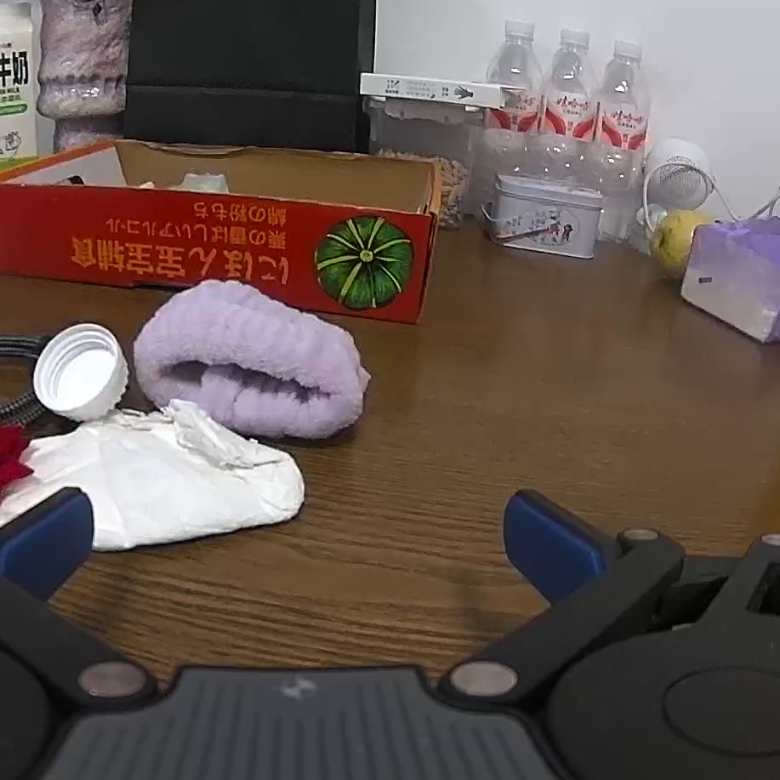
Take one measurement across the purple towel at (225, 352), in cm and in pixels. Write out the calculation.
Real size ≈ 9.7 cm
Endpoints: (145, 326), (362, 397)
Apparent size = sqrt((362 - 145)^2 + (397 - 326)^2) = 228 px
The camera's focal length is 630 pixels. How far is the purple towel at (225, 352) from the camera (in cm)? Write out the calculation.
Depth = focal length * real size / apparent size = 630 * 9.7 / 228 = 26.8 cm
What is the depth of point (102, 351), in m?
0.260
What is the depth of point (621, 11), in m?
0.570
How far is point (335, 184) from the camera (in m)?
0.585
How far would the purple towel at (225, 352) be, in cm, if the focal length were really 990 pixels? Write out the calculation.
Depth = focal length * real size / apparent size = 990 * 9.7 / 228 = 42.1 cm
